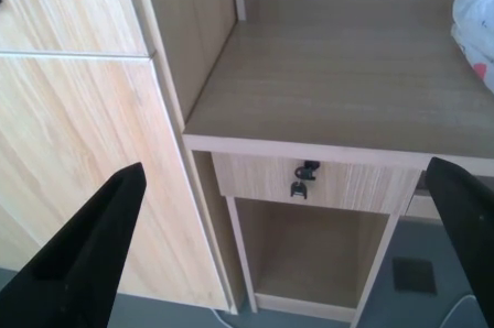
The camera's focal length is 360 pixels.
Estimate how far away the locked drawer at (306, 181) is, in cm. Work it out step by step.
Physical size ≈ 28.6 cm
Edges: (216, 173), (412, 192)
Apparent size = √((412 − 216)² + (192 − 173)²) = 197 px
Distance from the camera = focal length × physical size ÷ apparent size = 360 × 28.6 ÷ 197 = 52.3 cm
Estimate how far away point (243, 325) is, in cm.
99.0
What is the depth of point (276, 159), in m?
0.506
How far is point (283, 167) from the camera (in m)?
0.516
